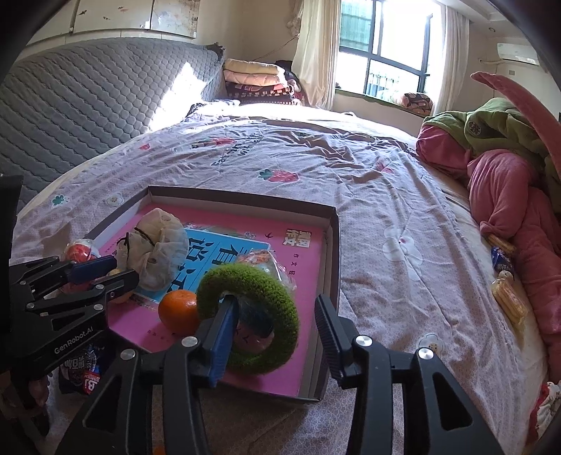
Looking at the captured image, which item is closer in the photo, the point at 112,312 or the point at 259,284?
the point at 259,284

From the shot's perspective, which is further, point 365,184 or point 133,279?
point 365,184

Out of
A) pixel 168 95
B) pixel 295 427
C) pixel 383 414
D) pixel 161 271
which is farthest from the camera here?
pixel 168 95

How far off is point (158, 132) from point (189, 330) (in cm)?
79.3

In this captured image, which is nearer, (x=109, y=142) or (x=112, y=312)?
(x=112, y=312)

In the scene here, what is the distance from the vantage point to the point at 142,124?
2.455 ft

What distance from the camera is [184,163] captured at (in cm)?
42.5

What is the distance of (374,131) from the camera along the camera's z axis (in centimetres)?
82.8

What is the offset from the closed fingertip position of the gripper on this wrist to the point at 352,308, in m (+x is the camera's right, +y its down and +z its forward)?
(0.068, 0.023, 0.058)

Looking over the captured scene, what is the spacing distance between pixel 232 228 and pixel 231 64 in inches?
71.96

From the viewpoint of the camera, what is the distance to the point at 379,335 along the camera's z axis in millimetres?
160

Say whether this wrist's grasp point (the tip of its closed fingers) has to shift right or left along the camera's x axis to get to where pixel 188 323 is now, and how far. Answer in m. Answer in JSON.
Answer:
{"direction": "left", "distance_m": 0.066}

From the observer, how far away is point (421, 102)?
1.77 meters

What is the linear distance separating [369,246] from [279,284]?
0.18m

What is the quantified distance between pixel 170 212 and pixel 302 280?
0.717 ft

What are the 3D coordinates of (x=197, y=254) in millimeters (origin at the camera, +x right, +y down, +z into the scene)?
(-88, 11, 224)

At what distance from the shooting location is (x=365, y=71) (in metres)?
2.19

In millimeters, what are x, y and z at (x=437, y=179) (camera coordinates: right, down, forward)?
(489, -202, 508)

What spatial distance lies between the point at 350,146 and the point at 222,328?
624 mm

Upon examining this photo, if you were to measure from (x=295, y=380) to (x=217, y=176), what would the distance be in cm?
36.8

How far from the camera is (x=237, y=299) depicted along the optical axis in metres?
0.12

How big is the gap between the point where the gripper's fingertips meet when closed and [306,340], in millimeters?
49

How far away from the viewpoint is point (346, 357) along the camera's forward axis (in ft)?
0.23

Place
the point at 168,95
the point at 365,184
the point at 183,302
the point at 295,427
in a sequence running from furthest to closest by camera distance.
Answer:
the point at 168,95, the point at 365,184, the point at 183,302, the point at 295,427

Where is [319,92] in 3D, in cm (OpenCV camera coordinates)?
(45.6, -170.8, 193.3)

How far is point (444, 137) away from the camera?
54.1cm

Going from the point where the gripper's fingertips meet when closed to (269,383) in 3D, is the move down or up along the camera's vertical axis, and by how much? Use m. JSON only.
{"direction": "down", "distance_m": 0.058}
